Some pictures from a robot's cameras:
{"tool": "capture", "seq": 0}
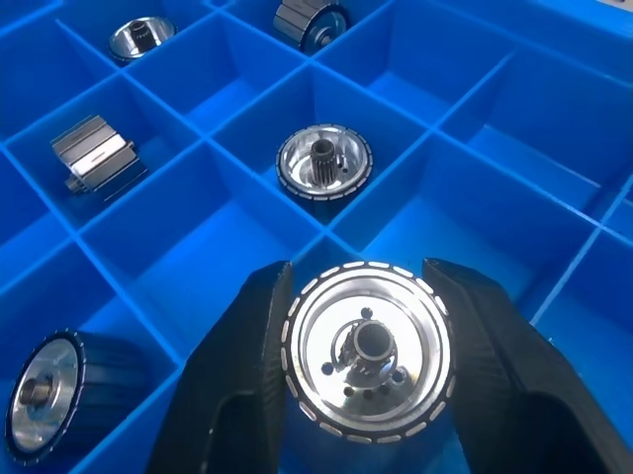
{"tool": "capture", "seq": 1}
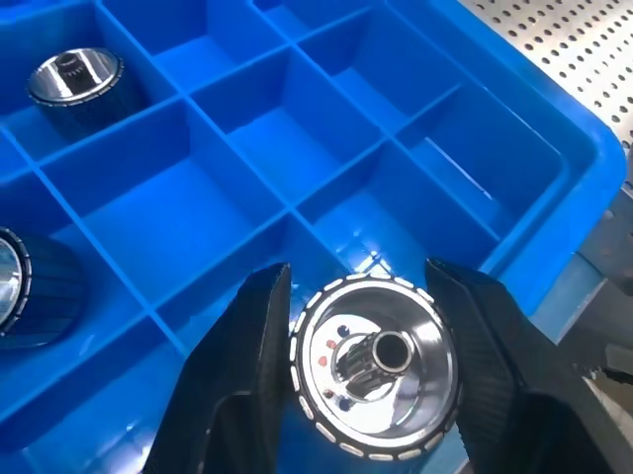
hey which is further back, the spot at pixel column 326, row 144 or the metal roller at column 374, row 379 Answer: spot at pixel column 326, row 144
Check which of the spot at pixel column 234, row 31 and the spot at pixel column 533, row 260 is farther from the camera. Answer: spot at pixel column 234, row 31
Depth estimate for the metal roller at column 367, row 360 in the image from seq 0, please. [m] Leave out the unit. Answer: 0.084
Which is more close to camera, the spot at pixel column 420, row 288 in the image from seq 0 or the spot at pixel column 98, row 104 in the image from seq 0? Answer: spot at pixel column 420, row 288 in the image from seq 0
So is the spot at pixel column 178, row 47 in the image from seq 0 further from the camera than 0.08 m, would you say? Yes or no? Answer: yes
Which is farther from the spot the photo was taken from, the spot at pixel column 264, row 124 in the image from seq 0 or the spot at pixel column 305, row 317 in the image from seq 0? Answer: spot at pixel column 264, row 124 in the image from seq 0
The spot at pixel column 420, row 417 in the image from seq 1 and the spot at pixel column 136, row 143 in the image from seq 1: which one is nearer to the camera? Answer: spot at pixel column 420, row 417 in the image from seq 1
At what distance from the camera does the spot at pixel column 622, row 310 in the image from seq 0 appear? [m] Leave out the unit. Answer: 0.113
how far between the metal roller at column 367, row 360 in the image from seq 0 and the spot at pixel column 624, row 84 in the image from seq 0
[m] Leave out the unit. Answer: 0.119
